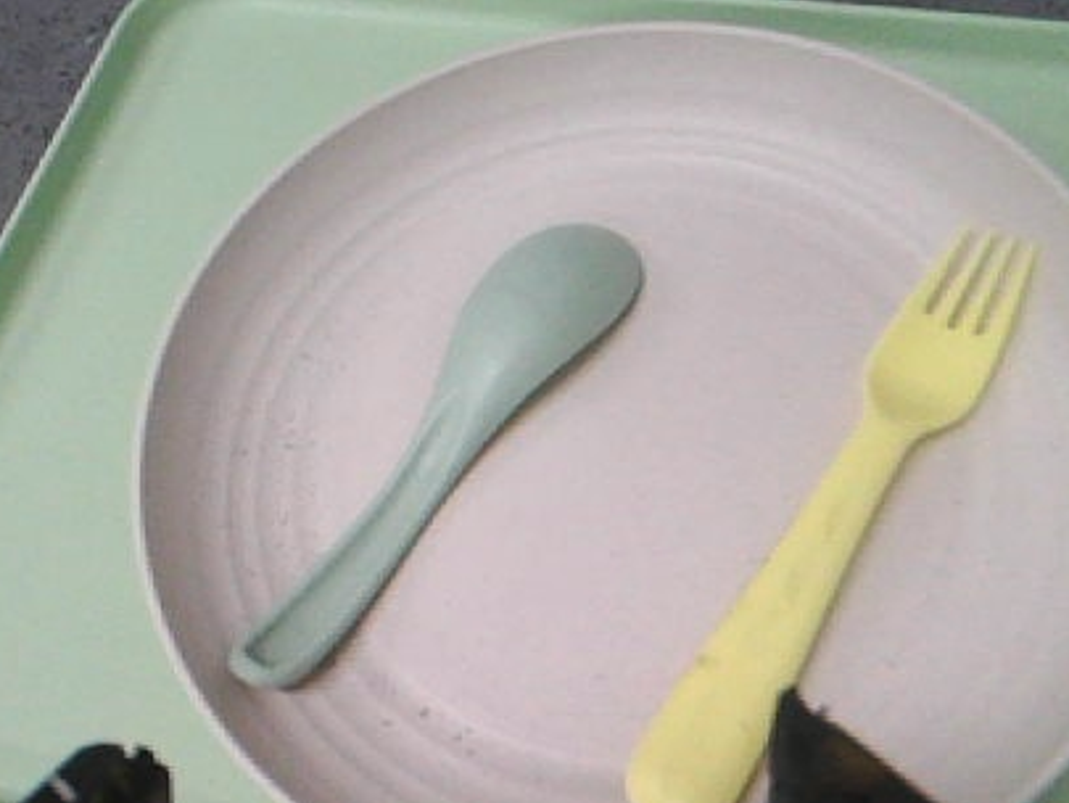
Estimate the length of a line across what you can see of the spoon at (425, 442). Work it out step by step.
Actual span: about 14.5 cm
Edges: (230, 670), (607, 231)
Span in pixels = sqrt((607 - 230)^2 + (670 - 231)^2) = 579 px
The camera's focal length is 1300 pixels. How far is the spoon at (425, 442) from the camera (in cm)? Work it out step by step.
Distance = focal length * actual span / span in pixels = 1300 * 14.5 / 579 = 32.6 cm
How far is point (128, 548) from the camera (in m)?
0.327
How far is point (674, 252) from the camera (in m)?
0.334
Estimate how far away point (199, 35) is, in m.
0.411
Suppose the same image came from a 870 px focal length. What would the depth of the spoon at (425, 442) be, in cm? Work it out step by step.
Distance = focal length * actual span / span in pixels = 870 * 14.5 / 579 = 21.8 cm
